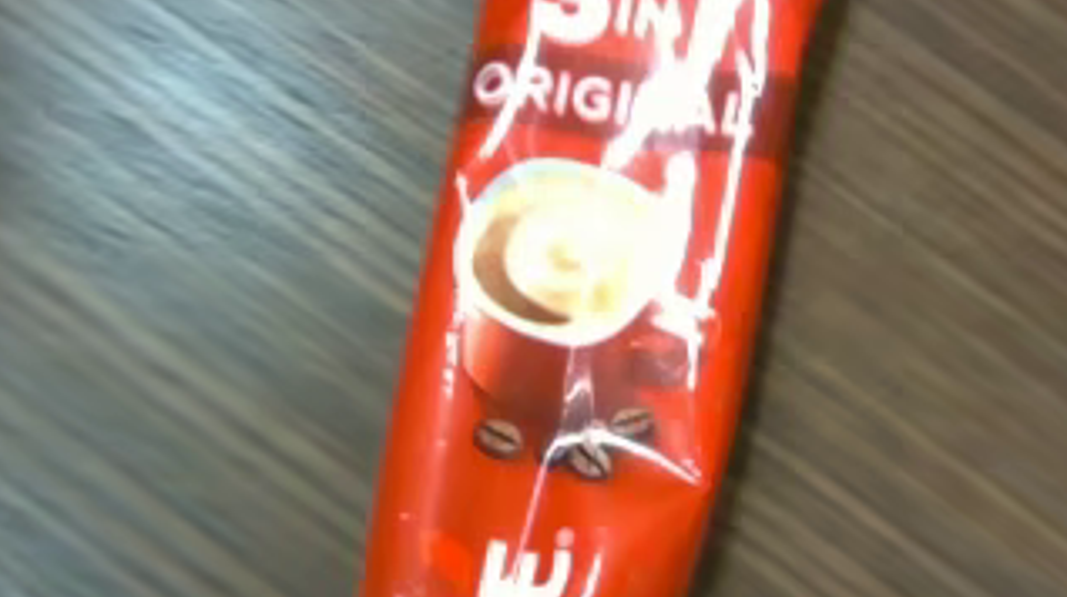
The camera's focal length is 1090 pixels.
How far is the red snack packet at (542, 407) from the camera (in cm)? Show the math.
Actual span ≈ 2.9 cm
Opposite edges: (403, 375), (727, 451)
Span in the image = √((727 − 403)² + (451 − 375)²) = 333 px
Depth = focal length × actual span ÷ span in the image = 1090 × 2.9 ÷ 333 = 9.5 cm
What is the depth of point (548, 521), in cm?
9.0
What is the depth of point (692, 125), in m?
0.09
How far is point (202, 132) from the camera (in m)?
0.11
